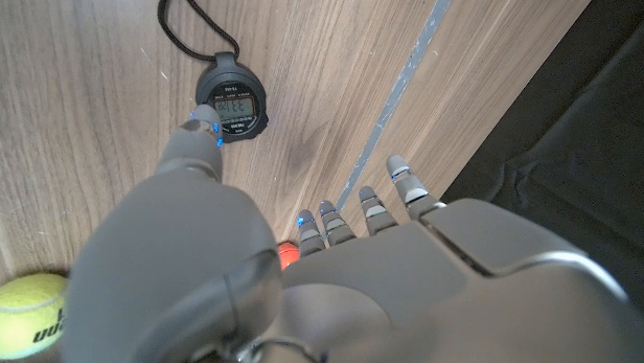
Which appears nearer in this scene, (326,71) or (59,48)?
(59,48)

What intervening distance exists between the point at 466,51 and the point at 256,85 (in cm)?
27.5

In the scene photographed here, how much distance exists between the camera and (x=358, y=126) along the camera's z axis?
0.983 ft

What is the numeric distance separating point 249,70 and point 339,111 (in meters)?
0.11

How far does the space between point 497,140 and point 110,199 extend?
563 mm

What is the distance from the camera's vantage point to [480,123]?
1.348ft

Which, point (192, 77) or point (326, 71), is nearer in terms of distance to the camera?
point (192, 77)

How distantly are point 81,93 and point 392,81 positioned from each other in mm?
292

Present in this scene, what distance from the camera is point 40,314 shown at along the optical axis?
8.05 inches

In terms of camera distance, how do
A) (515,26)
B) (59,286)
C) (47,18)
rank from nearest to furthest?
1. (47,18)
2. (59,286)
3. (515,26)

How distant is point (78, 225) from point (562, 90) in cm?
63.7

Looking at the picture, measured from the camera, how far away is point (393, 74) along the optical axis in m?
0.28

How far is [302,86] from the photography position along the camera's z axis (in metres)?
0.24

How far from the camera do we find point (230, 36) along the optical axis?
190 mm

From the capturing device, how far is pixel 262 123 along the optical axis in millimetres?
227

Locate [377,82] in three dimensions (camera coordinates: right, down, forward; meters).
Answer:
(0.065, -0.106, 0.275)

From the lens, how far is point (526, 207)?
372mm

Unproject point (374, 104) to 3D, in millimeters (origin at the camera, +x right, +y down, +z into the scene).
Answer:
(65, -88, 291)

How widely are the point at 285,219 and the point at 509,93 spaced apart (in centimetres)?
41.1

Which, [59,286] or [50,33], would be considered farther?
[59,286]

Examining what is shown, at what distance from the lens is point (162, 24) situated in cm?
16.8

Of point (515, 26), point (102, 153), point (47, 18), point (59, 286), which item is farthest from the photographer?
point (515, 26)

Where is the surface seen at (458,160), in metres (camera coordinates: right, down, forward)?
(0.257, -0.036, 0.447)
